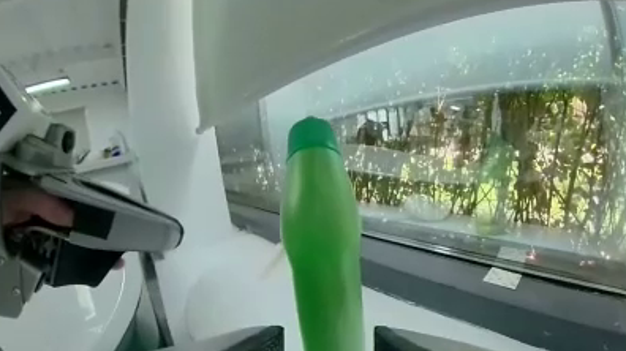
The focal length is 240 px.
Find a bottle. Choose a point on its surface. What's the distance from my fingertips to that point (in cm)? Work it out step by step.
Where the fingertips would meet: pixel (305, 321), depth: about 10.7 cm
Bottle: pixel (328, 261), depth: about 10.0 cm
Ahead = object depth - fingertip depth = 10.0 - 10.7 = -0.7 cm
Right of the fingertips: about 1.0 cm
Down from the fingertips: about -3.0 cm
Total distance = sqrt(ahead^2 + right^2 + down^2) = sqrt((-0.7)^2 + 1.0^2 + (-3.0)^2) = 3.2 cm
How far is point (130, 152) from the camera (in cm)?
123.3
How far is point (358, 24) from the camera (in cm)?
16.7
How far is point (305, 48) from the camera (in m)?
0.219
